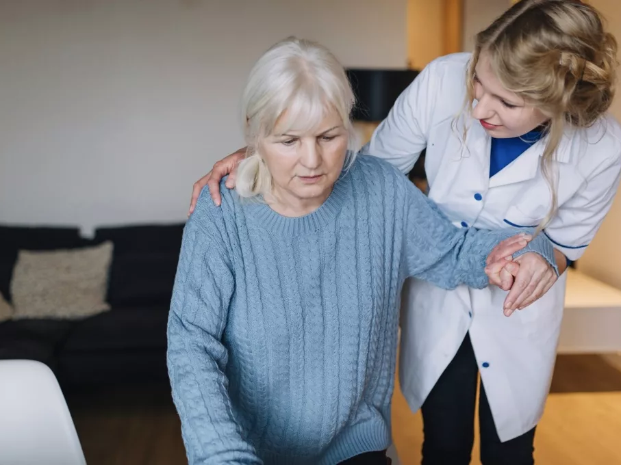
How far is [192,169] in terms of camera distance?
4375mm

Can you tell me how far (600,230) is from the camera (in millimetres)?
4688

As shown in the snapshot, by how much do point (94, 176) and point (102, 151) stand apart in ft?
0.49

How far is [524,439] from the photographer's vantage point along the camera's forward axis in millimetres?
1906

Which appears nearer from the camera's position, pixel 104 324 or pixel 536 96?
pixel 536 96

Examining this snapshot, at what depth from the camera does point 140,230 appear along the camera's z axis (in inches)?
161

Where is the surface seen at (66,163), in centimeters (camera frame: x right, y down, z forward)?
(-141, -40, 427)

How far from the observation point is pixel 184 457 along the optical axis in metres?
3.00

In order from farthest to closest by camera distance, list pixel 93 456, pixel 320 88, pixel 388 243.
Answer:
pixel 93 456, pixel 388 243, pixel 320 88

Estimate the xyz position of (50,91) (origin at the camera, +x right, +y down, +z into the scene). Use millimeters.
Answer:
(-1476, -799, 4201)

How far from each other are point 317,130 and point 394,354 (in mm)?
576

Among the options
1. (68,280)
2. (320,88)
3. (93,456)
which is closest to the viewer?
(320,88)

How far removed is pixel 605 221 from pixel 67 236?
125 inches

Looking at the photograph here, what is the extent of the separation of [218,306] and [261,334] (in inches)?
4.1

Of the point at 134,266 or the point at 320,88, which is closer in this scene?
the point at 320,88

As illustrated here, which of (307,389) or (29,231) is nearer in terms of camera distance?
(307,389)

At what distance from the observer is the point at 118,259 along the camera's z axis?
3968 millimetres

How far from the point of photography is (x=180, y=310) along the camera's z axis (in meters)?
1.35

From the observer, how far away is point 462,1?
6.62m

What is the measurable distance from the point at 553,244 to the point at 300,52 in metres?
0.86

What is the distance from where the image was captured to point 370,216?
1.53 meters

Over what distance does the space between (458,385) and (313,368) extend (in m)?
0.57

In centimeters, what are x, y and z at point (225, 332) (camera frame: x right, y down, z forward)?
(-16, 19, 143)
